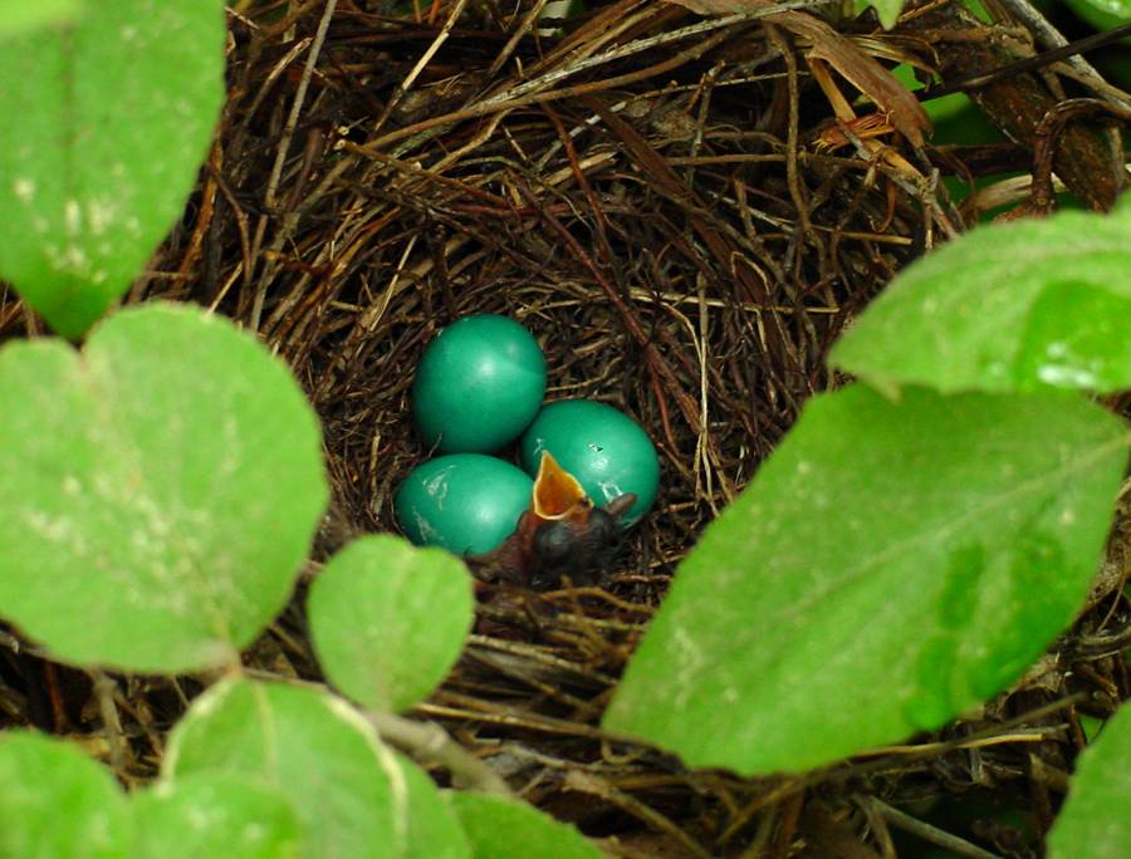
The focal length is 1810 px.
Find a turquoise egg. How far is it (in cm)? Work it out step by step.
Pixel: (463, 502)
Edge pixels: (396, 513), (532, 491)
Span in the image = √((532 - 396)² + (513 - 491)²) = 138 px
Physical span ≈ 2.6 cm
Depth = focal length × physical span / span in the image = 1810 × 2.6 / 138 = 34.1 cm
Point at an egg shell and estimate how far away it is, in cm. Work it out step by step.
Pixel: (478, 384)
Edge pixels: (434, 446), (520, 325)
Span in the image = √((520 - 434)² + (446 - 325)²) = 148 px
Physical span ≈ 2.9 cm
Depth = focal length × physical span / span in the image = 1810 × 2.9 / 148 = 35.5 cm
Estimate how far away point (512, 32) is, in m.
0.34
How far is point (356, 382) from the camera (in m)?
0.36
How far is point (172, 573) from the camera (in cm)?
19.0
